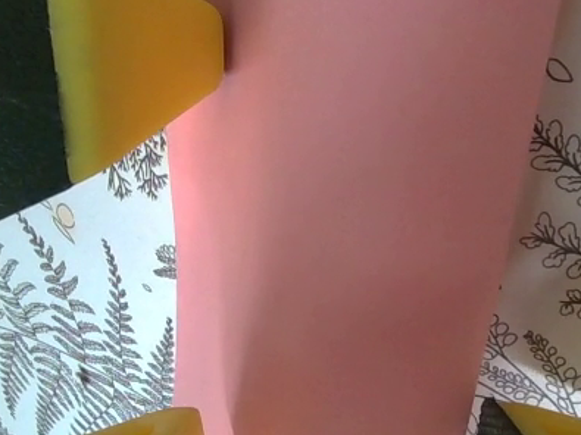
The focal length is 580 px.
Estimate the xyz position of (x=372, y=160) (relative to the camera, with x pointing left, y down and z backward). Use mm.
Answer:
(-14, -9, -94)

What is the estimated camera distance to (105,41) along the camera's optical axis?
8.3cm

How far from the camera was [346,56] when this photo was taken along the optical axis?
0.092 metres

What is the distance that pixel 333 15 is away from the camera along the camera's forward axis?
0.091 meters

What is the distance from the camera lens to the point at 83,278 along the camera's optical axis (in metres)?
0.173

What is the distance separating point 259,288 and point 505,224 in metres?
0.050

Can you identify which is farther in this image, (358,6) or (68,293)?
(68,293)

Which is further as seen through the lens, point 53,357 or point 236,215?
point 53,357

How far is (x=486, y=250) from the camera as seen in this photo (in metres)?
0.095

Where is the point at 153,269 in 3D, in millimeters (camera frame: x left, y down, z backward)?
(35, 14, -153)

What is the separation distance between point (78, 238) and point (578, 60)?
0.450 feet

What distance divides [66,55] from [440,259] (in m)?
0.064

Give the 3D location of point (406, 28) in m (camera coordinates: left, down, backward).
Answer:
(-0.018, -0.028, -0.085)

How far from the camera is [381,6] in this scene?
0.086m

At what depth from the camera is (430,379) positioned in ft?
0.339

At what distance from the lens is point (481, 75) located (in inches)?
3.28

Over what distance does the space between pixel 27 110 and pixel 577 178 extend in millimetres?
80

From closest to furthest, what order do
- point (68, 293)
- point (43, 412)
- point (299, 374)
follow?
point (299, 374), point (68, 293), point (43, 412)

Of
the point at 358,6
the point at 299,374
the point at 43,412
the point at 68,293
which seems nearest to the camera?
the point at 358,6

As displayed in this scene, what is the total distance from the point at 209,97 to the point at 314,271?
4.1cm

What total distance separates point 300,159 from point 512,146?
36mm

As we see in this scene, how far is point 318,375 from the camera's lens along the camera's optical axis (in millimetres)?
112

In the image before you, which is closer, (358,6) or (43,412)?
(358,6)
